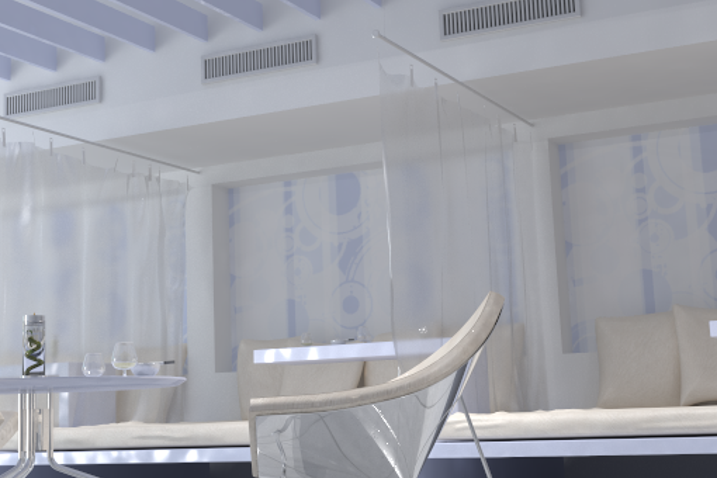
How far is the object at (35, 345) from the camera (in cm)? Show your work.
Edge pixels: (34, 313), (34, 376)
True size ≈ 17.5 cm
Size in pixels = 376 − 313 = 63 px
Focal length ≈ 1250 px
Distance from the camera = focal length × true size / size in pixels = 1250 × 17.5 / 63 = 347.2 cm
